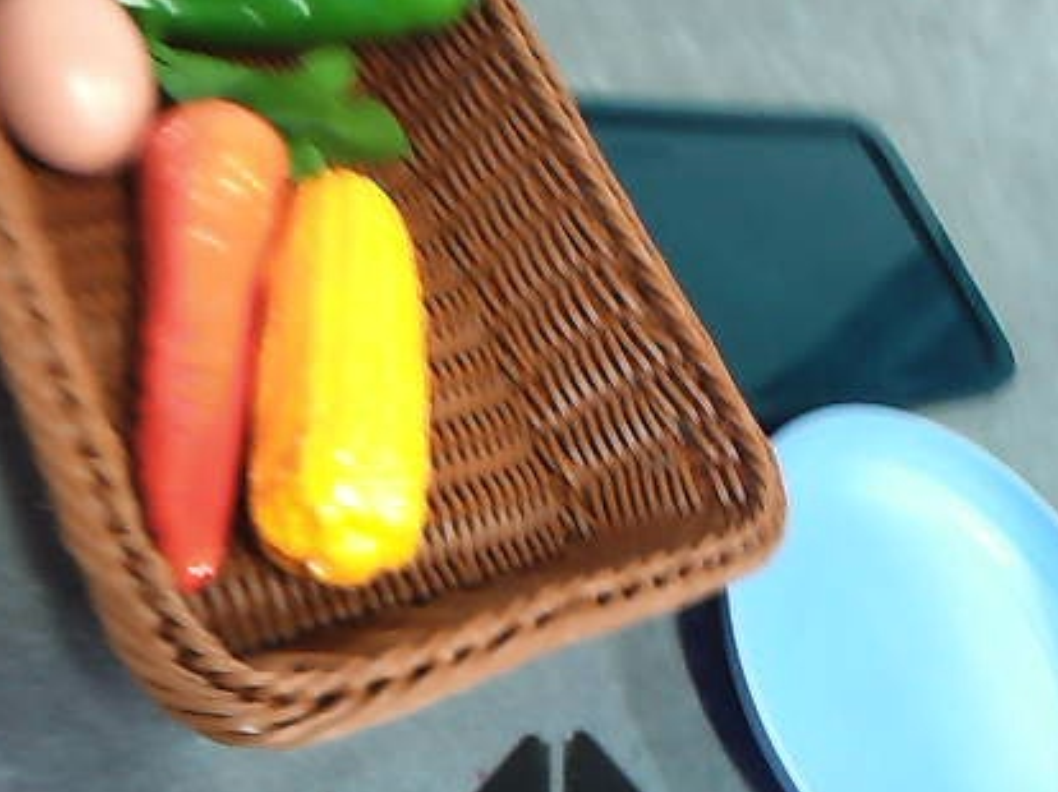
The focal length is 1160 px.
what depth is the smooth orange-red vegetable at x=213, y=164 at
(A) 66.8 cm
(B) 31.6 cm
(C) 141.0 cm
(D) 15.0 cm
B
i need the depth for the corn
(A) 13.5 cm
(B) 29.1 cm
B
What would you say the width of the corn is?
(A) 4.4 cm
(B) 9.6 cm
A
Give me the depth of the plate at x=957, y=714.
(A) 21.5 cm
(B) 30.2 cm
(C) 42.5 cm
C
